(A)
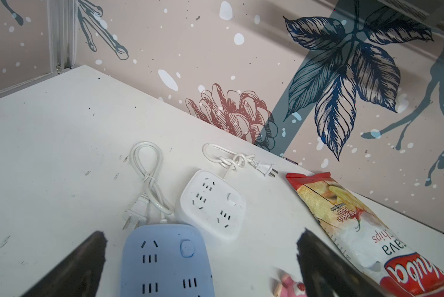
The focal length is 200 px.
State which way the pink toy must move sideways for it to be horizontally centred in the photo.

Left.

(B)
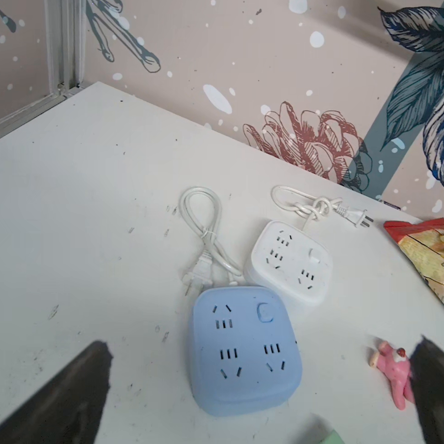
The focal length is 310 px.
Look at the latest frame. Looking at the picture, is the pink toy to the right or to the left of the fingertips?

Right.

